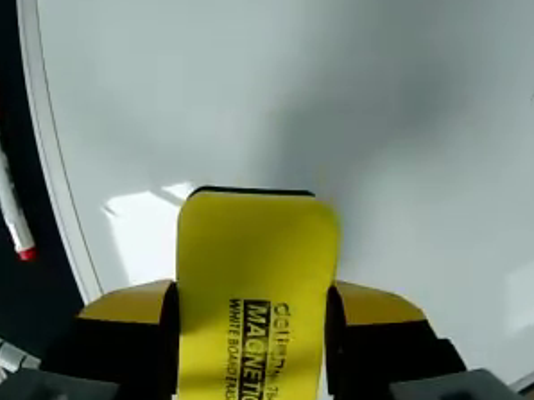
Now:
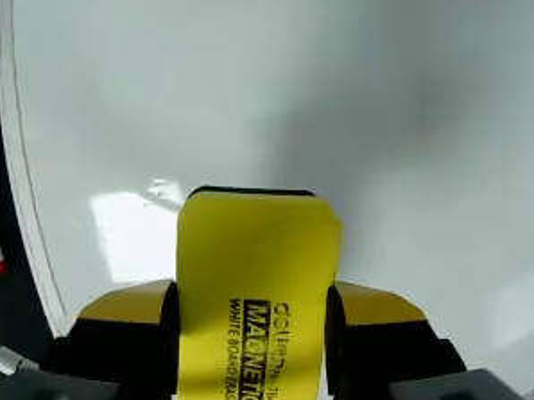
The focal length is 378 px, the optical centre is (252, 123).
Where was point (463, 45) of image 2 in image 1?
[468, 6]
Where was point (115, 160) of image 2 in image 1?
[150, 131]
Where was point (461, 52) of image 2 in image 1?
[467, 13]
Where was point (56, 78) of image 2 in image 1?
[86, 56]
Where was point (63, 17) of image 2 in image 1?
out of view
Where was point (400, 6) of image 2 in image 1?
out of view
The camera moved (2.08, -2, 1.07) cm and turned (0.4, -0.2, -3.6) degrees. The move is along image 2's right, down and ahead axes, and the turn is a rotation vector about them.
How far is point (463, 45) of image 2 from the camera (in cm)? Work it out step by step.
In image 1: (468, 6)
Lens distortion: too large to triangulate
Depth by eye: about 21.4 cm
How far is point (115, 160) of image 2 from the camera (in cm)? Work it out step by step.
In image 1: (150, 131)
Lens distortion: too large to triangulate
Depth by eye: about 22.0 cm
